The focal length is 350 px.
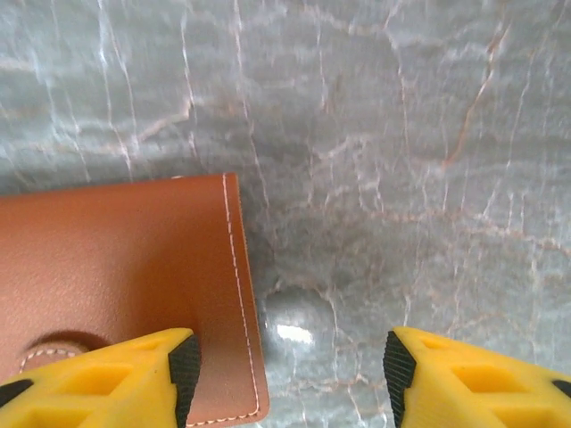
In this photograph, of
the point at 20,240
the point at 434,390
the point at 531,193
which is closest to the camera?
the point at 434,390

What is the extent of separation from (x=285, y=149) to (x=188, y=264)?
0.136 ft

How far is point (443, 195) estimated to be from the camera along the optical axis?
0.11 m

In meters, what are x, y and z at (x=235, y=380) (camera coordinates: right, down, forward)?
(-0.015, 0.048, 0.097)

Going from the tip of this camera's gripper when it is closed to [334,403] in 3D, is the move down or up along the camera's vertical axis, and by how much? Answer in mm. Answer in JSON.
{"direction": "down", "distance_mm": 31}

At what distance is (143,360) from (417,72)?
10.1 centimetres

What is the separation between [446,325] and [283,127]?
8.5cm

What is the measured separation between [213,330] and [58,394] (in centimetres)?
3.8

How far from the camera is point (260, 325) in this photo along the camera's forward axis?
111 mm

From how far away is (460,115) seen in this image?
0.10 meters

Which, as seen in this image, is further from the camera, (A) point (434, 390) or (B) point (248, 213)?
(B) point (248, 213)

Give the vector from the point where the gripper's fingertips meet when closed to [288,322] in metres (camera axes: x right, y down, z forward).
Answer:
(-0.001, 0.000, 0.018)

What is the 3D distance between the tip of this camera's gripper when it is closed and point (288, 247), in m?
0.03

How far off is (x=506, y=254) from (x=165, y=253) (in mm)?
105

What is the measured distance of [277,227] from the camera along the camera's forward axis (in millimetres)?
105

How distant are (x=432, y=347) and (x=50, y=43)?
12.1cm

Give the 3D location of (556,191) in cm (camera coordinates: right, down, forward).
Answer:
(8.4, -0.6, 10.9)

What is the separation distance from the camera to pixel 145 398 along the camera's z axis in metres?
0.07

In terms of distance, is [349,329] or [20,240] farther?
[349,329]

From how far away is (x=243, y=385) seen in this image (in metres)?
0.10

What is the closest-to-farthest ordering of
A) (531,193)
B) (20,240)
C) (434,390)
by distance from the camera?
1. (434,390)
2. (20,240)
3. (531,193)

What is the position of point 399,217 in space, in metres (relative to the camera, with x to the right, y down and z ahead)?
(0.034, 0.002, 0.107)

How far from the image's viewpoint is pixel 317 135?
0.10 metres

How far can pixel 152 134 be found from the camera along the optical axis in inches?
3.81

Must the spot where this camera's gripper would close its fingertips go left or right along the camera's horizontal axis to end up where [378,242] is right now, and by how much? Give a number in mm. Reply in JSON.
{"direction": "right", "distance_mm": 27}

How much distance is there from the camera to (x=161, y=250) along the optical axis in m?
0.09

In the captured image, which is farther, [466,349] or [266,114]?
[266,114]
